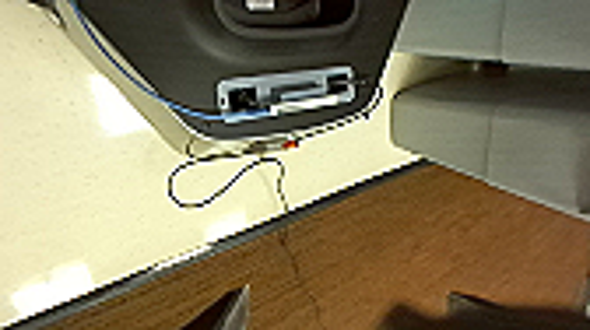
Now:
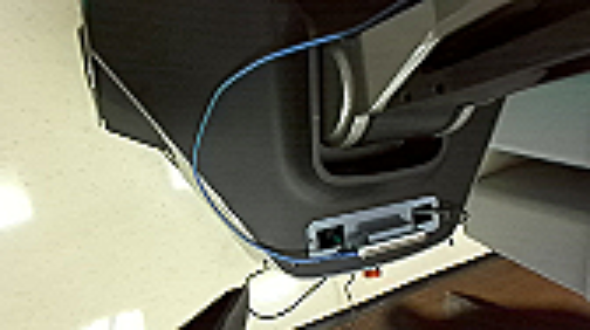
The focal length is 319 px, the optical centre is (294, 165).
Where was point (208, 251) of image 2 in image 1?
[132, 155]
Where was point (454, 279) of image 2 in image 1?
[383, 185]
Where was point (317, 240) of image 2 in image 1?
[229, 100]
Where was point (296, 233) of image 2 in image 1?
[205, 90]
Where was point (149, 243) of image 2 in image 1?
[60, 147]
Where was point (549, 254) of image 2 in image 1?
[460, 148]
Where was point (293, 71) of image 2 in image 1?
out of view
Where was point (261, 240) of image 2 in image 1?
[165, 94]
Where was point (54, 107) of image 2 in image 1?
out of view
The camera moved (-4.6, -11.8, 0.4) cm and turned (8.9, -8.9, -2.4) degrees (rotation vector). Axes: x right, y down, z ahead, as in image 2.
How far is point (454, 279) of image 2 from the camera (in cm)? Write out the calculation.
Match in image 1: (383, 185)
Lens distortion: small
Corrected for the turn = (383, 185) rotated by (-8.9, 8.9, 2.4) degrees = (440, 244)
Disparity in y = 244 − 279 = -35 px
Pixels from centre = 244 − 165 = 79 px
Depth = (focal length × move down − pixels from centre × move ahead) / disparity = (319 × (-11.8) − 79 × 0.4) / (-35) = (-3764.2 − 31.6) / (-35) = -3795.8 / (-35) = 108.5 cm
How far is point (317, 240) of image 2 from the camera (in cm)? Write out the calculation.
Match in image 1: (229, 100)
Lens distortion: small
Corrected for the turn = (229, 100) rotated by (-8.9, 8.9, 2.4) degrees = (282, 150)
Disparity in y = 150 − 240 = -90 px
Pixels from centre = 150 − 165 = -15 px
Depth = (focal length × move down − pixels from centre × move ahead) / disparity = (319 × (-11.8) − (-15) × 0.4) / (-90) = (-3764.2 − (-6)) / (-90) = -3758.2 / (-90) = 41.8 cm
